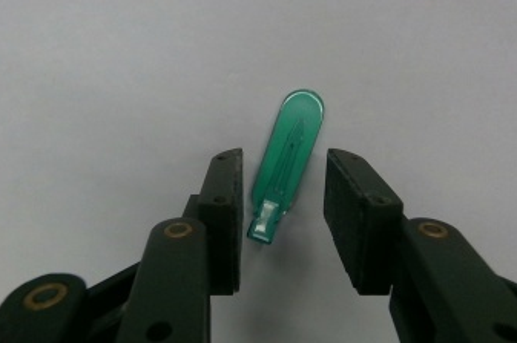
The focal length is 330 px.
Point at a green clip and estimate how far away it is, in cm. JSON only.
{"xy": [298, 121], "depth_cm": 11.6}
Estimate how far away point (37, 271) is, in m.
0.12
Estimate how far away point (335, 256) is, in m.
0.12
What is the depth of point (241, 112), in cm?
11.8
